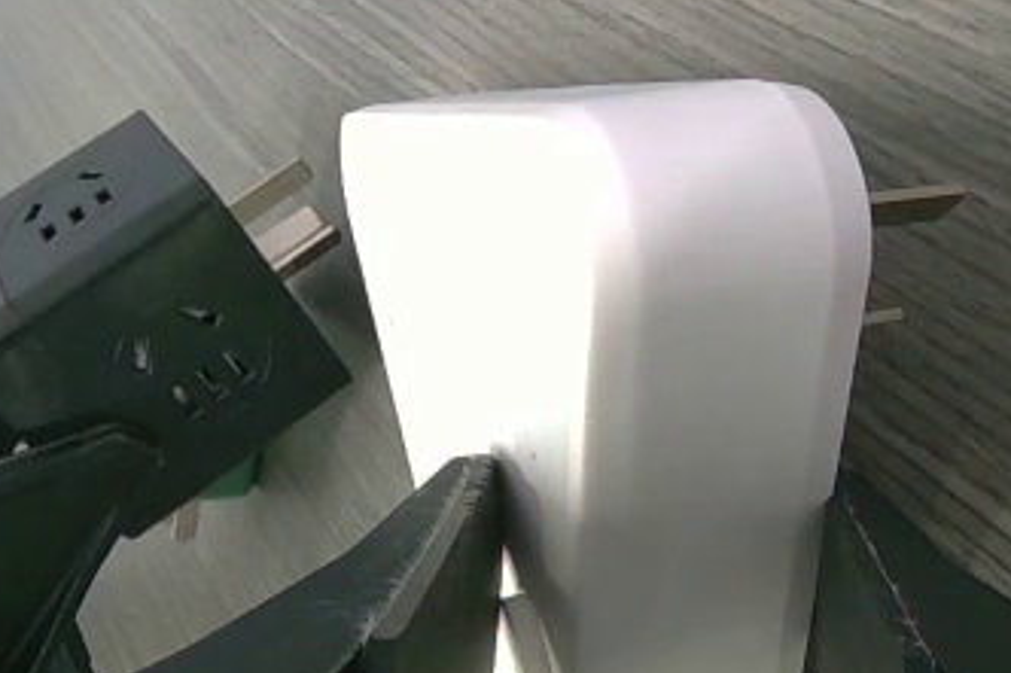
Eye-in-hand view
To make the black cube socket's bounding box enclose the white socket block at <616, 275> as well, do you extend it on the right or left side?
Right.
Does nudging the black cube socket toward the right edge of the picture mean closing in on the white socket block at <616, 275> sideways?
Yes.
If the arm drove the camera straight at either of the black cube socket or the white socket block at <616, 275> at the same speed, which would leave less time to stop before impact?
The white socket block.
